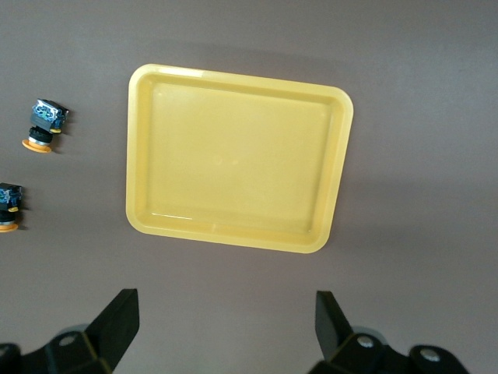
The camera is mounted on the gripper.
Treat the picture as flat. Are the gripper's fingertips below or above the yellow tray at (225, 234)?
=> below
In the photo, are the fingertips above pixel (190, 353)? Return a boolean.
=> true
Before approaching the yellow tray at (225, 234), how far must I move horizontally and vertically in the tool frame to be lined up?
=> left: 0.029 meters, then down: 0.055 meters
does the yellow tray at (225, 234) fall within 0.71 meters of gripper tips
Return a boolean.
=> true
